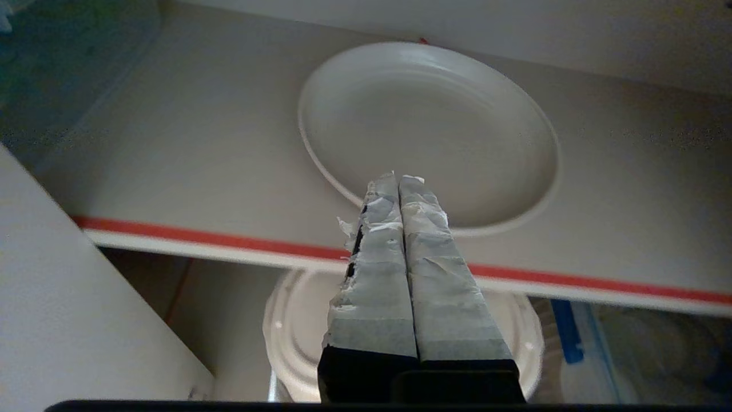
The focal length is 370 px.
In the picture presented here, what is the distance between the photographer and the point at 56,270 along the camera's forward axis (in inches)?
7.67

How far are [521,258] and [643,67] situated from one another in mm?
302

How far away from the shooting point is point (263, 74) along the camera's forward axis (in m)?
0.306

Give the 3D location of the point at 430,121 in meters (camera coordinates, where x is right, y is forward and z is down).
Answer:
(0.051, 0.298, -0.073)

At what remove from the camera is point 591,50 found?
1.235ft

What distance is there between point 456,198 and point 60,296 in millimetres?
243

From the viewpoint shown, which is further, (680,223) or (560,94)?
(560,94)

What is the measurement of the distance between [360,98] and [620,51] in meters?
0.286

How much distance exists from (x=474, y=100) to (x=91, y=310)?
320 mm

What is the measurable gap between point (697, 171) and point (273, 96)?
0.373 metres

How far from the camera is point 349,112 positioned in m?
0.285

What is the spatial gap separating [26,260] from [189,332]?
41.5cm

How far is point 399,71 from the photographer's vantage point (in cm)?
32.2

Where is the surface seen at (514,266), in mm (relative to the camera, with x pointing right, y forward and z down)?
(97, 242, 36)

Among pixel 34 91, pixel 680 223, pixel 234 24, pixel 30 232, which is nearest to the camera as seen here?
pixel 30 232

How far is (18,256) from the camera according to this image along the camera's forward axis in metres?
0.169

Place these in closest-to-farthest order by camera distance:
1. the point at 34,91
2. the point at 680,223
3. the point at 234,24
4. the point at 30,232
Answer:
the point at 30,232
the point at 34,91
the point at 680,223
the point at 234,24

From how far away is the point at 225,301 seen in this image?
22.93 inches

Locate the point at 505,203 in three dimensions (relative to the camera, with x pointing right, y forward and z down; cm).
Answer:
(9.5, 25.5, -0.6)

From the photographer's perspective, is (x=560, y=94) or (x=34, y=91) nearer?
(x=34, y=91)

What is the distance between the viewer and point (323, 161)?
249 mm

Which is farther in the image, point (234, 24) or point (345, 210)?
point (234, 24)

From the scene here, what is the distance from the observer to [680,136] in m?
0.351
